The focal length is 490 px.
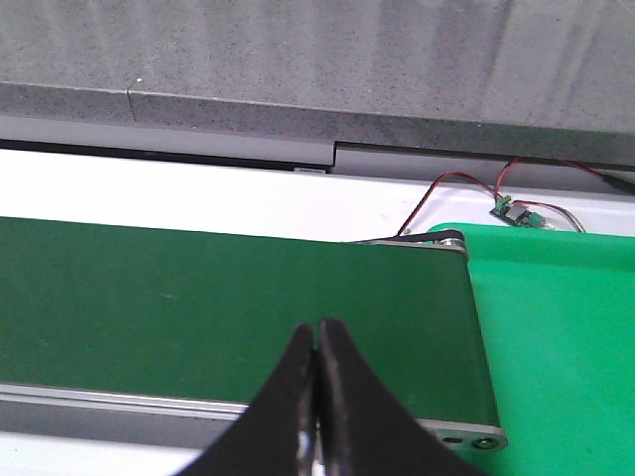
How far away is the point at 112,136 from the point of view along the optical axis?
1.922 feet

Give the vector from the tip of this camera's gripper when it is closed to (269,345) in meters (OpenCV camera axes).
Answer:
(-0.034, 0.049, 0.217)

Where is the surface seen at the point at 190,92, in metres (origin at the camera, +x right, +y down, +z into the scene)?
(-0.135, -0.145, 0.533)

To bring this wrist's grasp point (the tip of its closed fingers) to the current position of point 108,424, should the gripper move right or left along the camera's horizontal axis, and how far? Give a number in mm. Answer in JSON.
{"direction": "left", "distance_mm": 140}

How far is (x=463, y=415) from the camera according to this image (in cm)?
30.2

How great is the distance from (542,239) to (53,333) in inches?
16.78

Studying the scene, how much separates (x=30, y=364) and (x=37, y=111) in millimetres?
345

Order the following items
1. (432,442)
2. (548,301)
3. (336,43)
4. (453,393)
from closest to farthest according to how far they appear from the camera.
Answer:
(432,442) < (453,393) < (548,301) < (336,43)

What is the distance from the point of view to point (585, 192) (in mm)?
582

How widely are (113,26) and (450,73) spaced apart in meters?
0.447

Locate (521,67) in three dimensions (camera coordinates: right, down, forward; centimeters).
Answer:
(25.9, -19.8, 61.6)

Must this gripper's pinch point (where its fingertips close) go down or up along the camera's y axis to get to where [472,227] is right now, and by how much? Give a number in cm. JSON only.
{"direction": "up", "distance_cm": 3.1}

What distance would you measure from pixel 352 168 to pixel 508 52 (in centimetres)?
27.1

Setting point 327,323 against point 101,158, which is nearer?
point 327,323

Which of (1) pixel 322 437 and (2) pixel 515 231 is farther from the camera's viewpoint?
(2) pixel 515 231

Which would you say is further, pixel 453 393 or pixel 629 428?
pixel 629 428

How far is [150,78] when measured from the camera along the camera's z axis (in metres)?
0.553

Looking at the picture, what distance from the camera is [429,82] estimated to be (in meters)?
0.577

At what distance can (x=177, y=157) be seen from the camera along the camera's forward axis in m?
0.600

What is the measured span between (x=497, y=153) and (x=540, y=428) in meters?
0.289

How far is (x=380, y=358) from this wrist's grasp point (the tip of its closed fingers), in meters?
0.224

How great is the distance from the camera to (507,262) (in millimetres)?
489

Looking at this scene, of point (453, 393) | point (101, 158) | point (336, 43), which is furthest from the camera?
point (336, 43)

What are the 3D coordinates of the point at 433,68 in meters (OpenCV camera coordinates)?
(0.147, -0.194, 0.606)

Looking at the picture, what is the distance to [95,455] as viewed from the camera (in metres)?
0.345

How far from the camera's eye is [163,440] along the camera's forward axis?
1.129ft

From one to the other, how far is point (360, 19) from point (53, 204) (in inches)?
19.11
